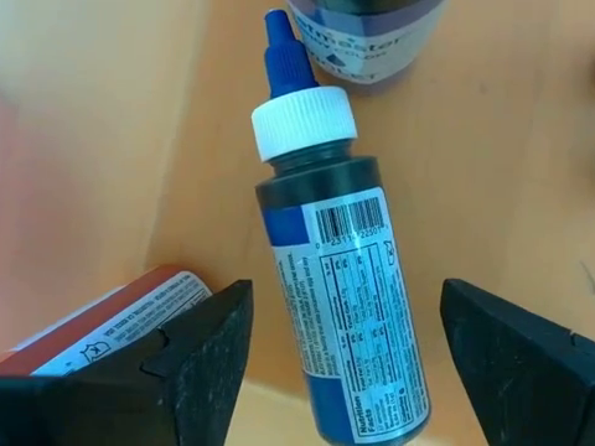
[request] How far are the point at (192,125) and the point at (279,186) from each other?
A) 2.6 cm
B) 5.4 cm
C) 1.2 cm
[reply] B)
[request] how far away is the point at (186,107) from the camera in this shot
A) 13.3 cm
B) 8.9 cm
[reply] A)
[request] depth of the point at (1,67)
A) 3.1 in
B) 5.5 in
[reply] B)
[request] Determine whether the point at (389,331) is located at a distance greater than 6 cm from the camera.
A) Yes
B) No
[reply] A)
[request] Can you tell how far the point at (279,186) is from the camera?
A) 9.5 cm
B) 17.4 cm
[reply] A)
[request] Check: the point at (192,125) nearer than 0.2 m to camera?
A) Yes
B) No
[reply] A)
